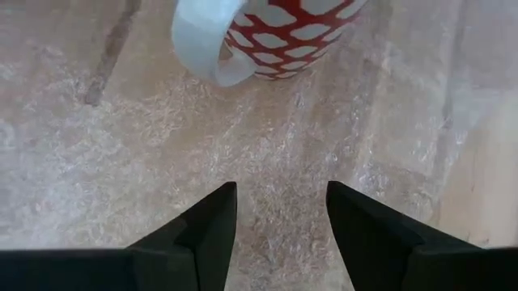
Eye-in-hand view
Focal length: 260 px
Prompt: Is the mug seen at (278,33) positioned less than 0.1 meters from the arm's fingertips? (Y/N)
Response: Y

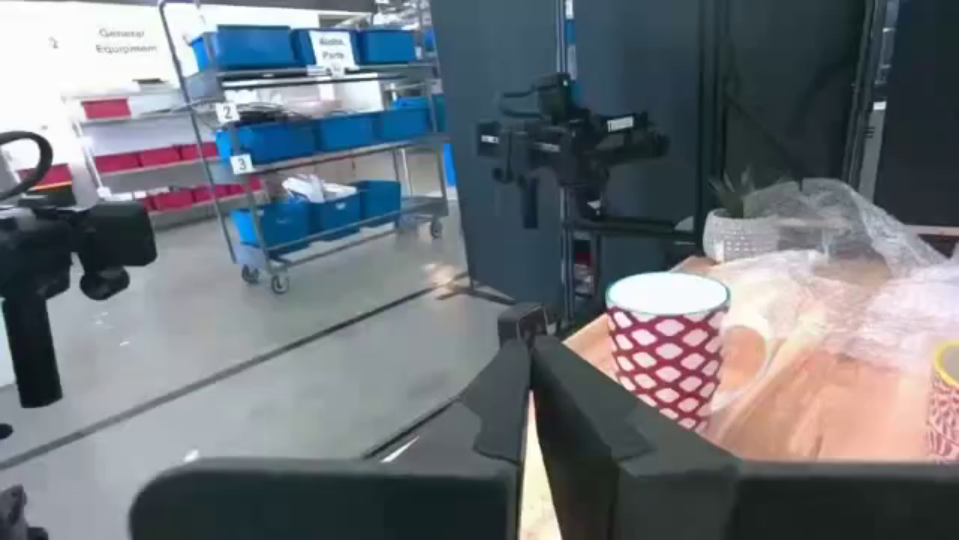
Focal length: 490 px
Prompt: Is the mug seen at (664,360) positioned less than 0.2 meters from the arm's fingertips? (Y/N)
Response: N

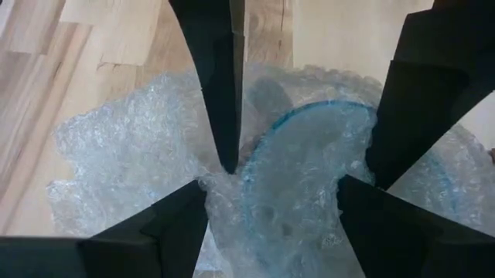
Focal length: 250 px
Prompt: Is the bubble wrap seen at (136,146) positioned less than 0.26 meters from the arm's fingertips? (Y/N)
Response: Y

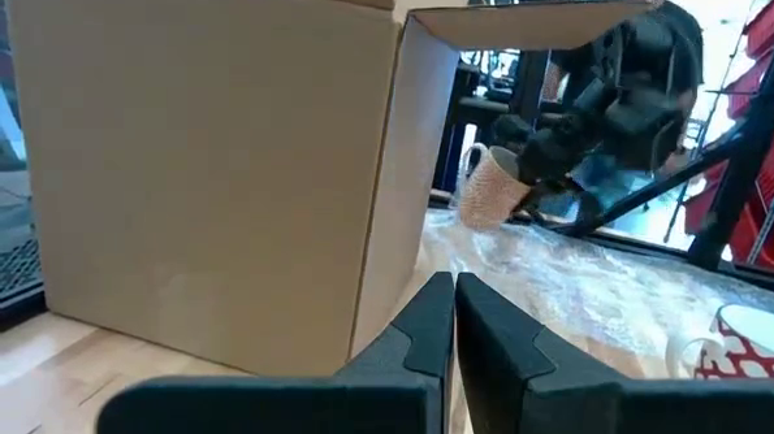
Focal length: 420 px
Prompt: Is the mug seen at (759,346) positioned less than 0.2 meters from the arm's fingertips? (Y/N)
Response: N

